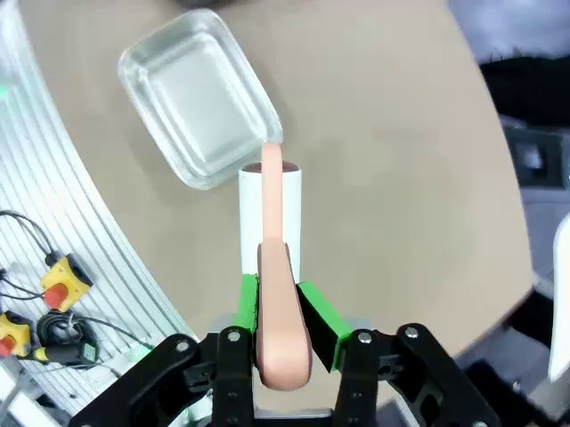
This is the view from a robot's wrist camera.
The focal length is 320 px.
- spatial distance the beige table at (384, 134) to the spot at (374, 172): 5 cm.
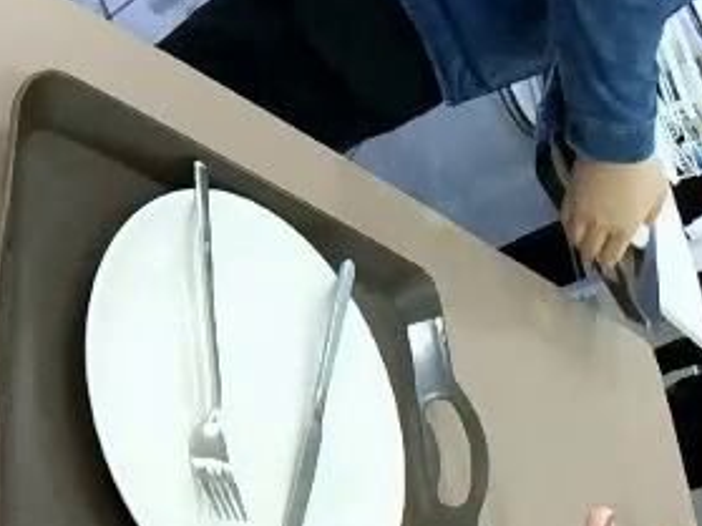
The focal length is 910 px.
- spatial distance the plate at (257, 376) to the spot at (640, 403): 74 cm.
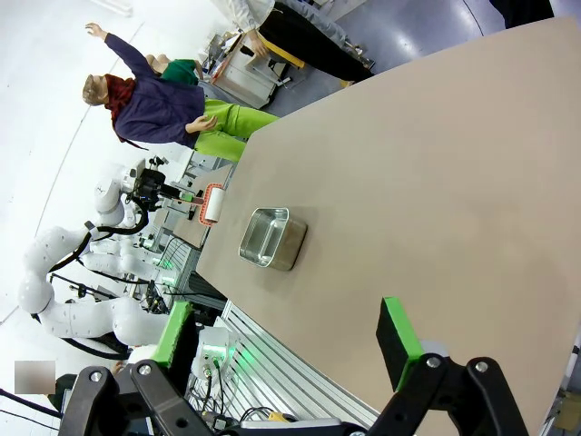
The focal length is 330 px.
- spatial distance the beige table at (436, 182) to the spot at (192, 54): 511 cm.
